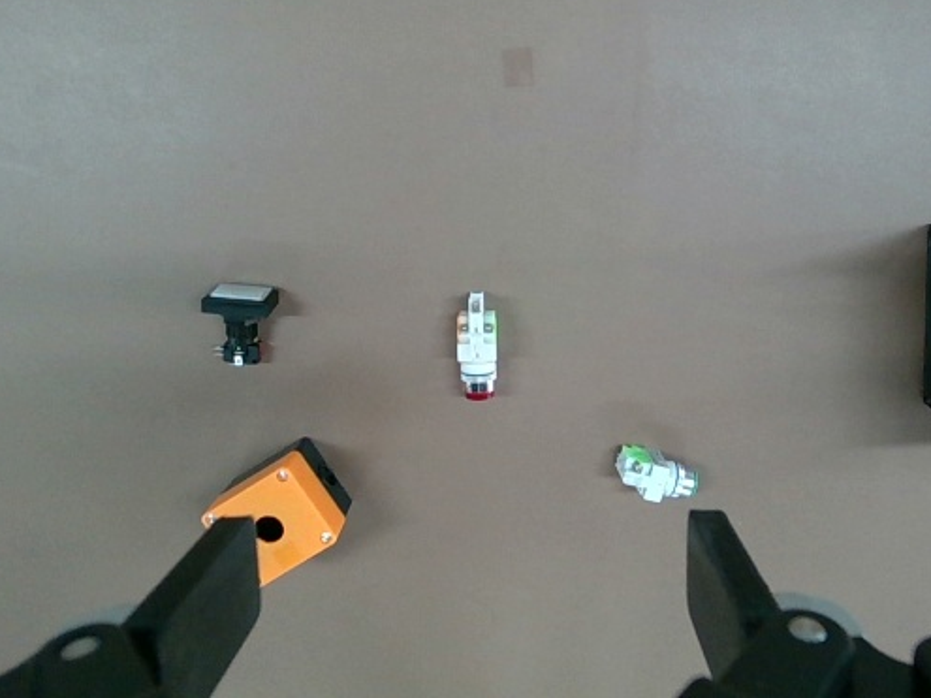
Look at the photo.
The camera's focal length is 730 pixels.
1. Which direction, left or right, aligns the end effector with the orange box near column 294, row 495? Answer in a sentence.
For alignment with the orange box near column 294, row 495, the direction of travel is left.
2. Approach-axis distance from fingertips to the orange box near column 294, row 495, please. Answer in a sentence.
Depth-wise, along the approach, the orange box near column 294, row 495 lies in front of the fingers by 14.3 inches.
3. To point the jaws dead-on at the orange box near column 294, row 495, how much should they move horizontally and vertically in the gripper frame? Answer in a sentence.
The alignment correction needed for the orange box near column 294, row 495 in the gripper frame is 6.3 inches left and 5.9 inches down.
